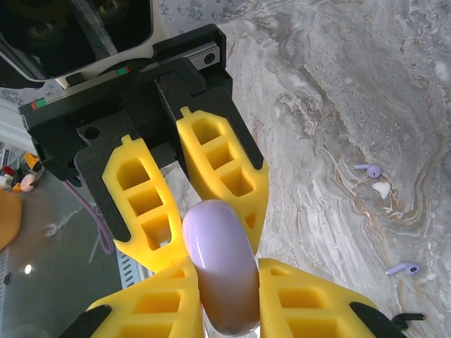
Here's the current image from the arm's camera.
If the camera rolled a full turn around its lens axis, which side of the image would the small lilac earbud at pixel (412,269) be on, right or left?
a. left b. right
b
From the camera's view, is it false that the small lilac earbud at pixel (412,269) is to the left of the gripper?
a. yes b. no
a
